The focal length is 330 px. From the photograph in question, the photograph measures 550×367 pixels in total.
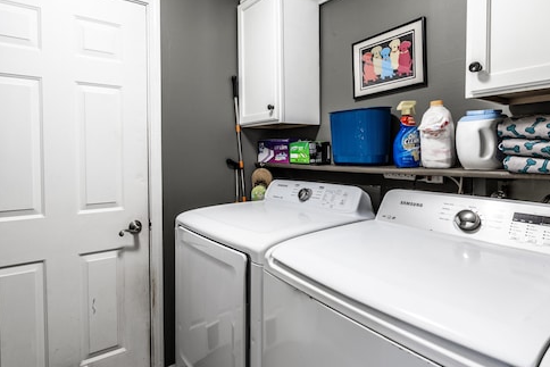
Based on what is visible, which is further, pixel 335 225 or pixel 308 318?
pixel 335 225

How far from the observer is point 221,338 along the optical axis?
137 centimetres

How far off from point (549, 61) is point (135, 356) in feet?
7.37

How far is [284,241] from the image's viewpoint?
124cm

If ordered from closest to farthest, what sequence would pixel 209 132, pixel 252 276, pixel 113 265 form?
pixel 252 276 → pixel 113 265 → pixel 209 132

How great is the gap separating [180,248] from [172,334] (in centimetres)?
71

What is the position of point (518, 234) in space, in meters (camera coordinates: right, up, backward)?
(0.77, -0.16, -1.14)

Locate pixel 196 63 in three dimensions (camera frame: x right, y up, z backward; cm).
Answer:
(-50, 76, -200)

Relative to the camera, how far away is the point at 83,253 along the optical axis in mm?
1661

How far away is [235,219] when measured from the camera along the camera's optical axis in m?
1.53

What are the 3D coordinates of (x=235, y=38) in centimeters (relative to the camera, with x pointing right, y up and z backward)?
(-27, 100, -218)

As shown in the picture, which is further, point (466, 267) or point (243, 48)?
point (243, 48)

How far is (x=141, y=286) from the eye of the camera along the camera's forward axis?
188 centimetres

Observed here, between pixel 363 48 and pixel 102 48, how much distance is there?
1420 millimetres

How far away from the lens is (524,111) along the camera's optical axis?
1342 millimetres

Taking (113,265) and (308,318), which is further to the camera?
(113,265)

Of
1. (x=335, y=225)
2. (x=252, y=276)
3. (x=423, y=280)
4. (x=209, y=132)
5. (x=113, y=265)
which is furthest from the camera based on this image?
(x=209, y=132)

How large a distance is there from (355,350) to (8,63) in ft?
5.89

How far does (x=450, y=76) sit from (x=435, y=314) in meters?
1.17

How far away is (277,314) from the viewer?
43.4 inches

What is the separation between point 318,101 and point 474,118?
3.23 feet

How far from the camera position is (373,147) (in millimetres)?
1642

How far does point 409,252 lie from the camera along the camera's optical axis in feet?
3.57
